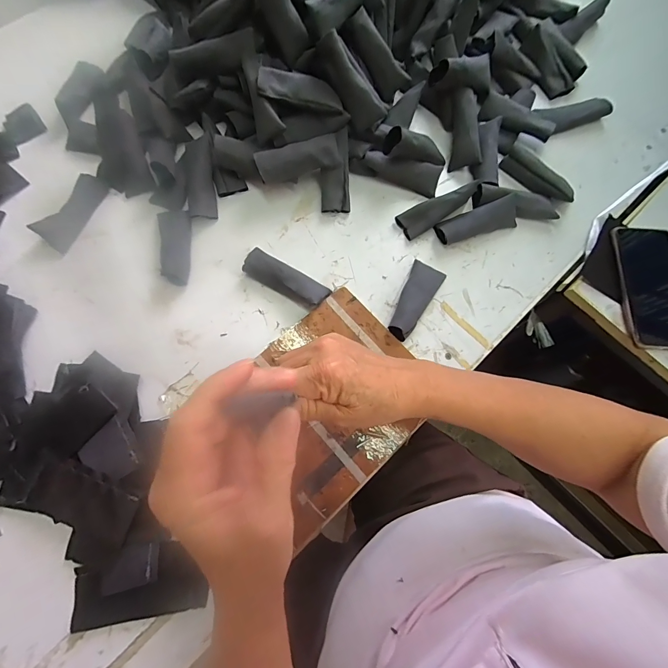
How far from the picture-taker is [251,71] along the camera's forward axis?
0.415m

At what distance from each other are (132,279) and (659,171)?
2.333 feet

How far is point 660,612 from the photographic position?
0.172m

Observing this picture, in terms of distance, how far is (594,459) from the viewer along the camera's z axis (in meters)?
0.268

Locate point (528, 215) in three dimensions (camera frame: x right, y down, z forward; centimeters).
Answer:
(25.9, -15.8, 46.4)

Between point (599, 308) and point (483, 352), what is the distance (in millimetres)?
162

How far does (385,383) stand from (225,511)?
12.9 centimetres

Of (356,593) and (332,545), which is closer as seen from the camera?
(356,593)

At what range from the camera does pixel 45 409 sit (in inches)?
14.33

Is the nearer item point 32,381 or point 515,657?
point 515,657

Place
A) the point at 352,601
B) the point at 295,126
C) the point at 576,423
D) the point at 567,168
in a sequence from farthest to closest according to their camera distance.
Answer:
the point at 567,168 → the point at 295,126 → the point at 352,601 → the point at 576,423

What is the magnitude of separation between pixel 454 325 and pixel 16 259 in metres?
0.554

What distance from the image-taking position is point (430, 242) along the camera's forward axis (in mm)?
461

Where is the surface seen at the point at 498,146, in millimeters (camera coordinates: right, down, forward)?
(228, -260, 483)

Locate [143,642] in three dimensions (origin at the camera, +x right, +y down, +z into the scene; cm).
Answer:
(-18.0, 29.2, 32.9)

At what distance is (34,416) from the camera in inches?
14.28

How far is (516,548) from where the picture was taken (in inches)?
12.33

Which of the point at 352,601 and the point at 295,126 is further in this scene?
the point at 295,126

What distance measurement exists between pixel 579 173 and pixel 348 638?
628 millimetres

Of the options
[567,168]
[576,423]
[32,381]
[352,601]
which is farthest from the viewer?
[567,168]

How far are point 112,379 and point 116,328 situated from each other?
6.7 centimetres

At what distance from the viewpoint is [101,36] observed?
0.550 meters

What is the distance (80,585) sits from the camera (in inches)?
13.28
